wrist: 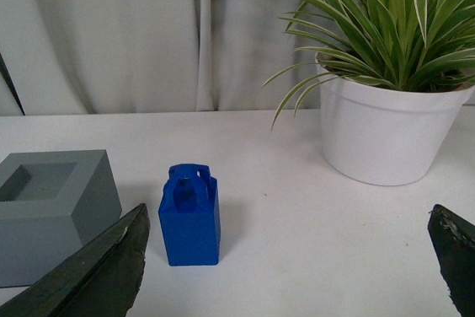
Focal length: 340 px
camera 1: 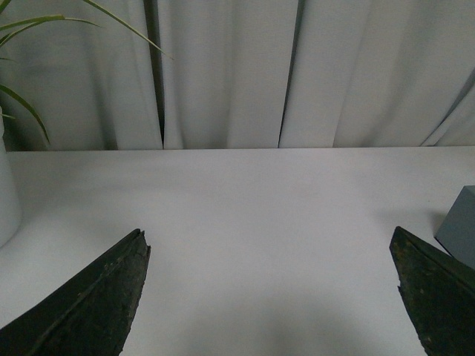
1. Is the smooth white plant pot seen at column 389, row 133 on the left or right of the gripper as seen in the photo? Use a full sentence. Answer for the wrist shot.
Aligning the TCP with the smooth white plant pot seen at column 389, row 133 requires a shift to the right.
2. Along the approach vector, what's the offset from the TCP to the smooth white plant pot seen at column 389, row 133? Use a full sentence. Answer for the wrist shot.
The axial distance from the jaws to the smooth white plant pot seen at column 389, row 133 is 241 millimeters.
